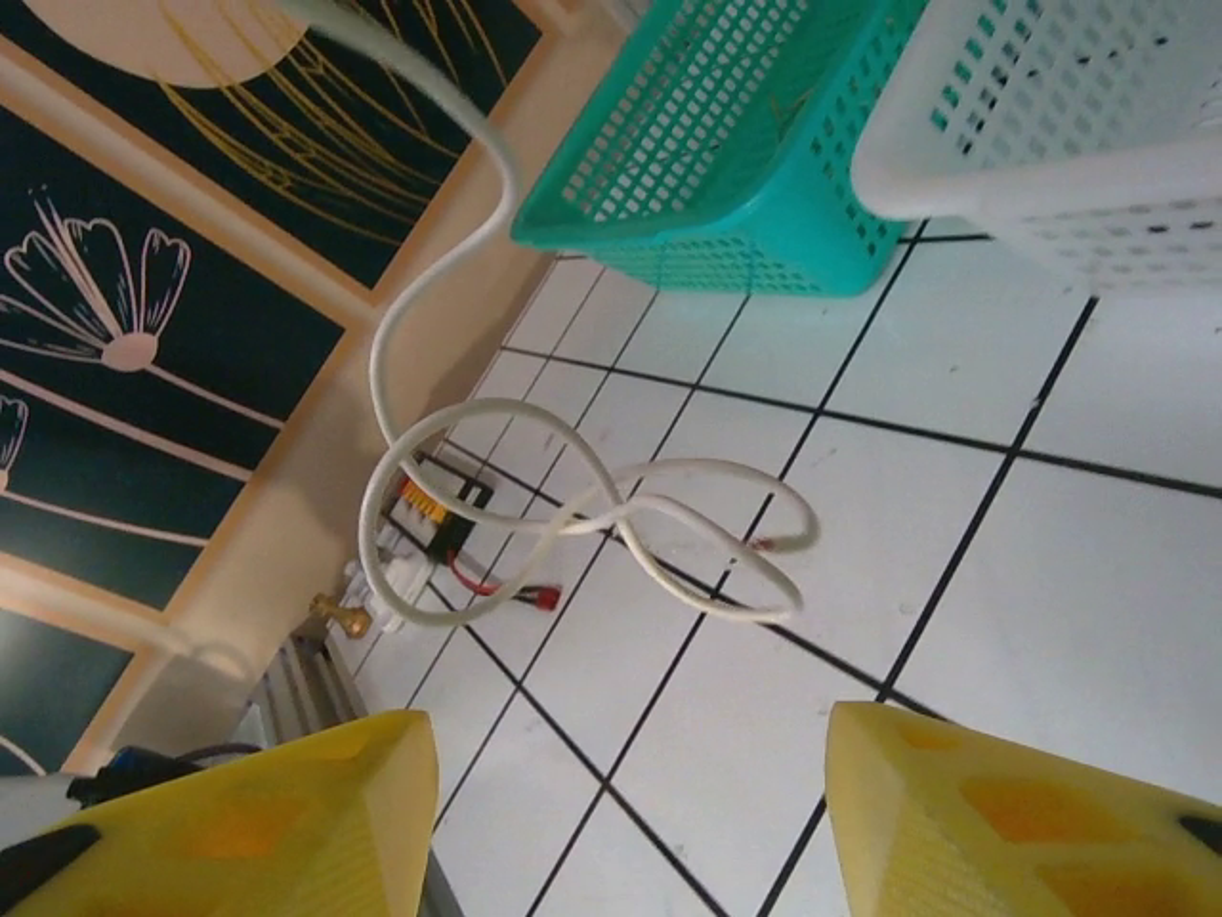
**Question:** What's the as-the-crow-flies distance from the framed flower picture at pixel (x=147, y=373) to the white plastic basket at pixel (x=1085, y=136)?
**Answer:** 674 mm

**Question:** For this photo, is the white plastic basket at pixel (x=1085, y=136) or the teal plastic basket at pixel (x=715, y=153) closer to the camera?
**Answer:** The white plastic basket is the nearer one.

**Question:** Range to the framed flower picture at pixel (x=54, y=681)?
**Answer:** I'd say 650 mm.

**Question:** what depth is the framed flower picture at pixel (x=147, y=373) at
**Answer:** 636 mm from the camera.

